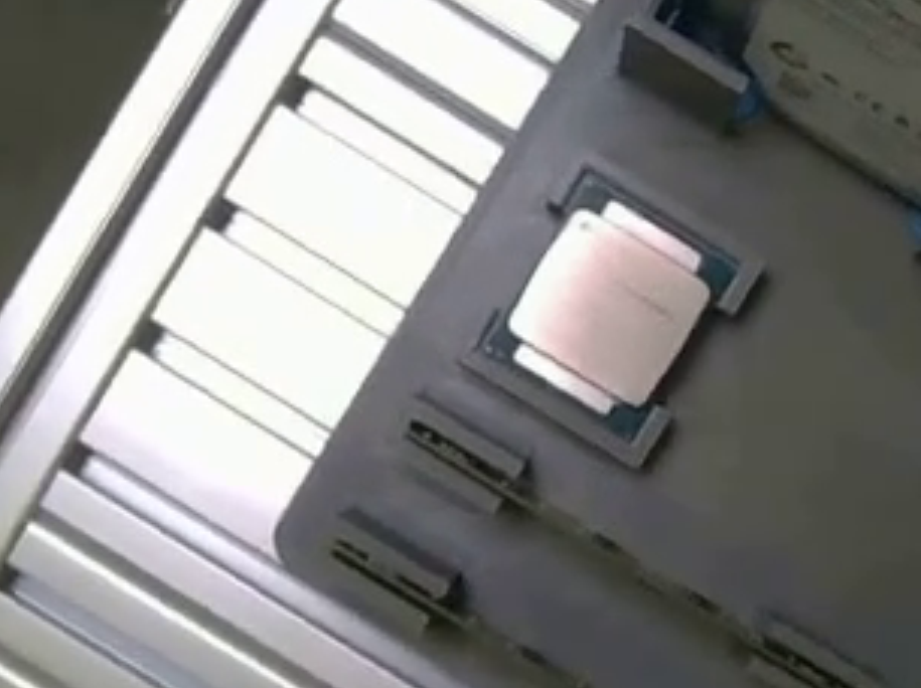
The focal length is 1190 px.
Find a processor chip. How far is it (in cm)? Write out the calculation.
Location: (611, 309)
Edge pixels: (572, 375), (653, 230)
Span in pixels = sqrt((653 - 572)^2 + (375 - 230)^2) = 166 px
True span: about 4.3 cm
Distance from the camera = focal length * true span / span in pixels = 1190 * 4.3 / 166 = 30.8 cm
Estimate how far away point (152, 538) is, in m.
0.34
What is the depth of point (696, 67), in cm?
28.1
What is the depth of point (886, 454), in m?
0.32
